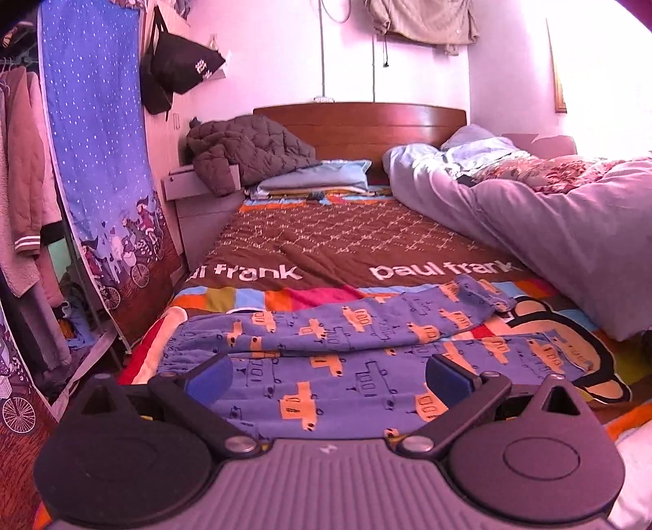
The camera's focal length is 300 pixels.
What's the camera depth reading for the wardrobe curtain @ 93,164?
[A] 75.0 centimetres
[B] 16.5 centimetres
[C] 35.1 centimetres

[A]

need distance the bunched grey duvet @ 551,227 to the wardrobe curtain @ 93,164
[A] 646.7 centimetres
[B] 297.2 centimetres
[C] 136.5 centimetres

[C]

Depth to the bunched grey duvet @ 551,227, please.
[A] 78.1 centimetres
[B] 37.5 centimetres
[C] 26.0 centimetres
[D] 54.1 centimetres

[D]

